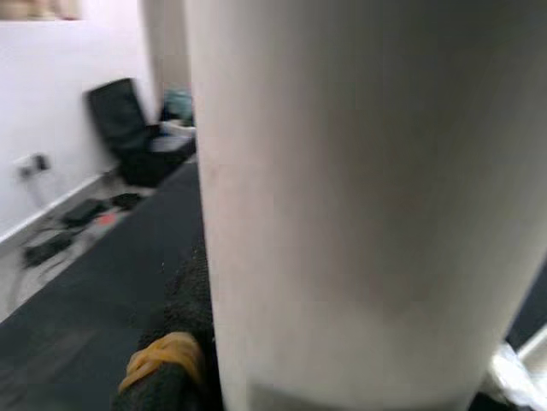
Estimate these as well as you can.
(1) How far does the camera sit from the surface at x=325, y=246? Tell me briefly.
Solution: Depth: 4.7 centimeters.
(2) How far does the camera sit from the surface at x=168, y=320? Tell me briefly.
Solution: Depth: 6.8 centimeters.
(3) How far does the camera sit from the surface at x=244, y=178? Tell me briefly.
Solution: Depth: 4.8 centimeters.
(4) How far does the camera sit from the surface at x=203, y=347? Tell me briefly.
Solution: Depth: 6.6 centimeters.
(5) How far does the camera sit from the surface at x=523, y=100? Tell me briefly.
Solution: Depth: 3.9 centimeters.
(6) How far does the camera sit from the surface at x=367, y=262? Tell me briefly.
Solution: Depth: 4.7 centimeters.
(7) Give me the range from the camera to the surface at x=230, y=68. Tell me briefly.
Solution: Roughly 4.3 centimeters.
